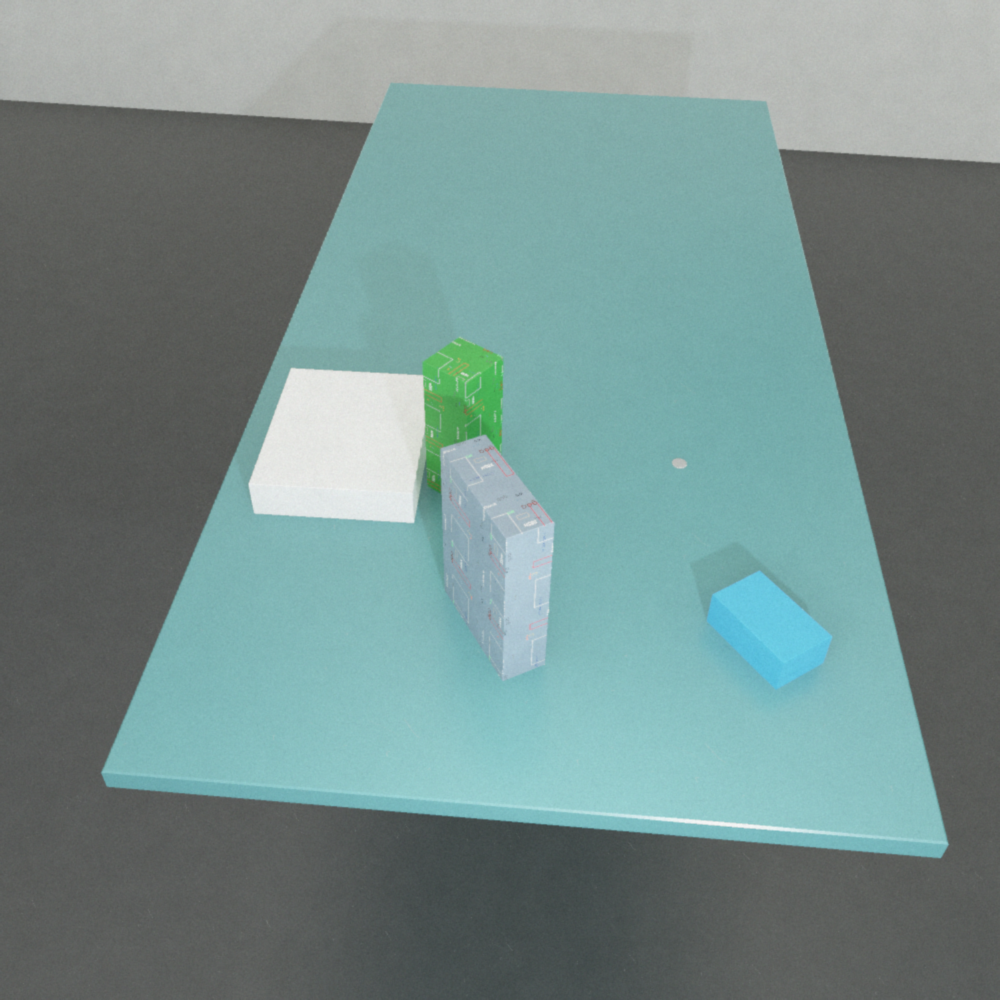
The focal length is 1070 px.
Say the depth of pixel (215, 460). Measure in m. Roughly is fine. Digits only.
2.9
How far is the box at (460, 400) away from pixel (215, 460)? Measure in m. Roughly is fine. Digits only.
1.7
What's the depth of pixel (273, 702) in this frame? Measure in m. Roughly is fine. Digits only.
1.2
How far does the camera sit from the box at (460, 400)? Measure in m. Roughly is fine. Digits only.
1.3
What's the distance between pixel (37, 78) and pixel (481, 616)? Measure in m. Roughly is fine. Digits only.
4.3
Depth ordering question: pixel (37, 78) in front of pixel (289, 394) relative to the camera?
No.
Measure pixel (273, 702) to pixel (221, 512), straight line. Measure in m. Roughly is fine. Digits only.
0.3
